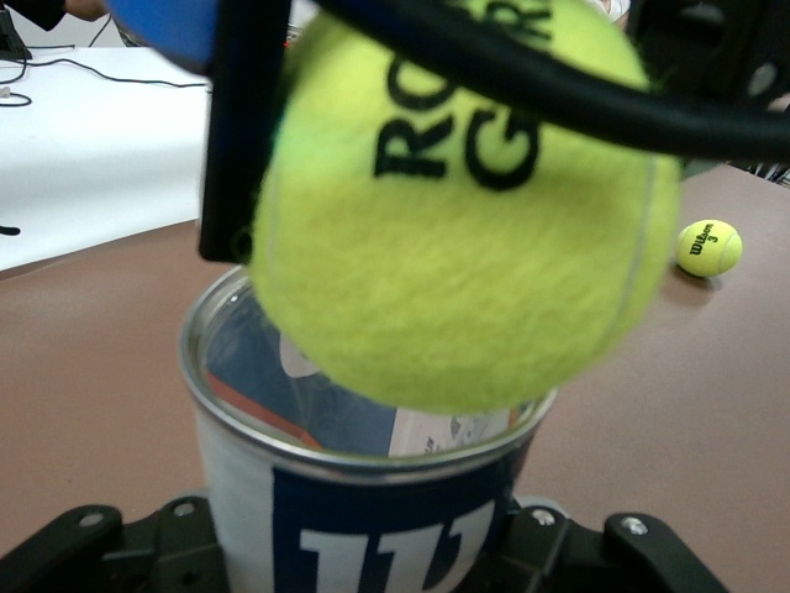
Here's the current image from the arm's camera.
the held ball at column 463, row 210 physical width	60 millimetres
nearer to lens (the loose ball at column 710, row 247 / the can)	the can
